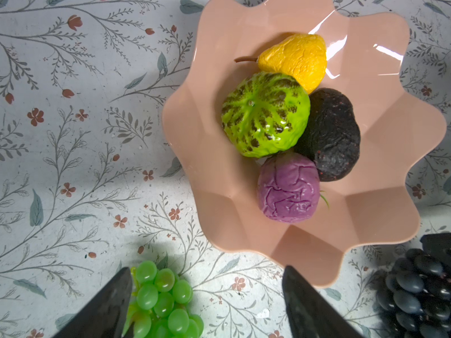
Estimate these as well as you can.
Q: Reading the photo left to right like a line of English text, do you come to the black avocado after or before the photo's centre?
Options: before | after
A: after
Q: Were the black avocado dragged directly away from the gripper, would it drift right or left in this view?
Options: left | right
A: right
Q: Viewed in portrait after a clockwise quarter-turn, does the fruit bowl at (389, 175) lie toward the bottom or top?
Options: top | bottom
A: bottom
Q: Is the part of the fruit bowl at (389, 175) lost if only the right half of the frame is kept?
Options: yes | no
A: no
